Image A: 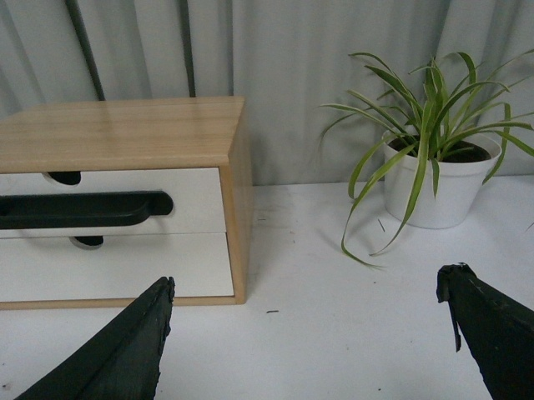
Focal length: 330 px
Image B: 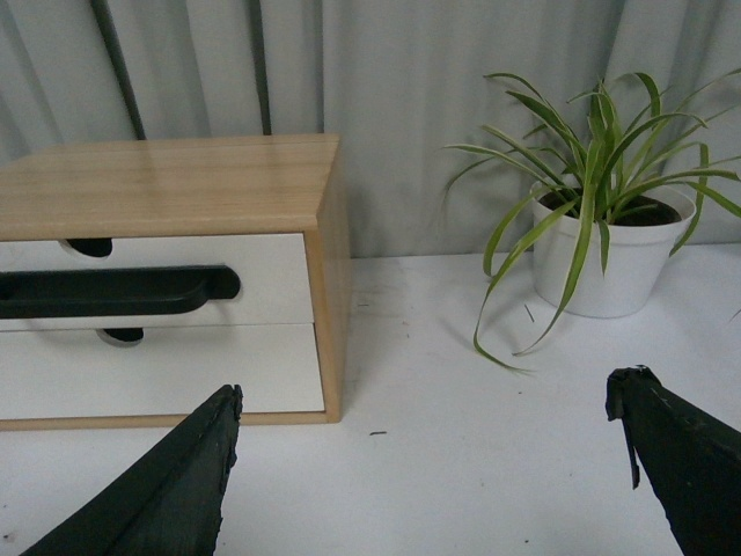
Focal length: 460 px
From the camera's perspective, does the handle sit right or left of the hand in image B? Left.
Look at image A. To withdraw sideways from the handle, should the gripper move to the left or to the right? Right.
